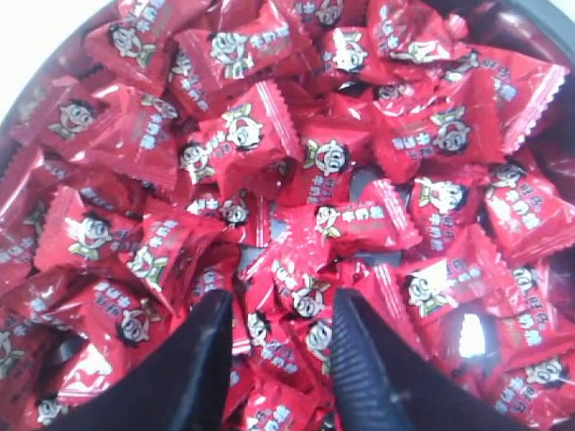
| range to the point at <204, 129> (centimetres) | 16.4 |
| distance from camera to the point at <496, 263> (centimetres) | 15.4 |
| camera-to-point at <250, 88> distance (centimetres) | 15.8 |
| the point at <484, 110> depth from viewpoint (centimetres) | 14.7 |
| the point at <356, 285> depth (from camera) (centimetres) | 15.6 |
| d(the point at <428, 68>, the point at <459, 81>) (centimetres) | 1.4 |
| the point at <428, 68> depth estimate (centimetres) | 15.5 |
